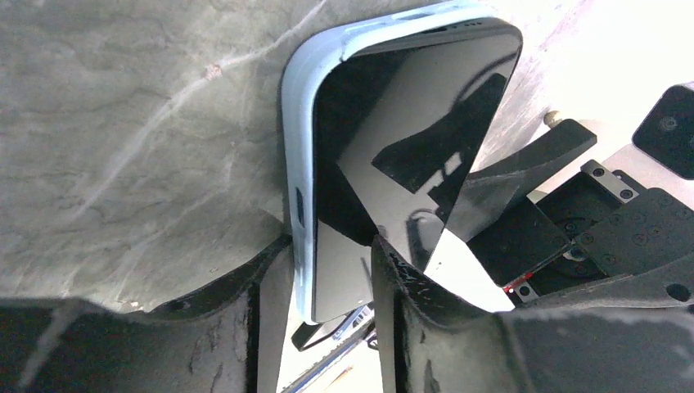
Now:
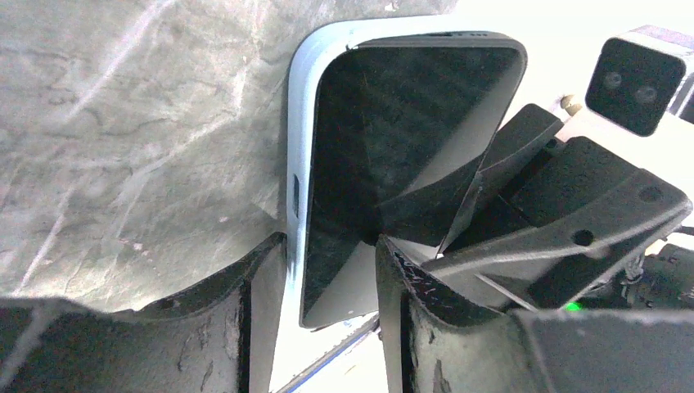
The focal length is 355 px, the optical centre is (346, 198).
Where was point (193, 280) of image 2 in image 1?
[202, 282]
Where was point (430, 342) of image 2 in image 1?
on the gripper
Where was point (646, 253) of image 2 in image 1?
hidden
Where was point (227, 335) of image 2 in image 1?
on the gripper
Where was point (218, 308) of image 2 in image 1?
on the gripper
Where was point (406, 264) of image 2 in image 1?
on the gripper
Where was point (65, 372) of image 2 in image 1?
on the gripper
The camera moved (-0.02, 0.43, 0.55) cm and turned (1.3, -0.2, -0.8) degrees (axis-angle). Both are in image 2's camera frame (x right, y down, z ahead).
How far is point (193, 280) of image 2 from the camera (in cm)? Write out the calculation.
In image 1: (202, 282)
Lens distortion: small
Without the rotation = (202, 282) rotated by (-1.3, 0.2, 0.8) degrees = (201, 288)
Disparity in x = 201 − 193 = 8 px, too small to triangulate
Depth by eye ≈ 12.7 cm
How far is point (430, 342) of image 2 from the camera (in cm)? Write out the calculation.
In image 1: it moves with the camera, so can't triangulate
Depth by eye ≈ 6.0 cm
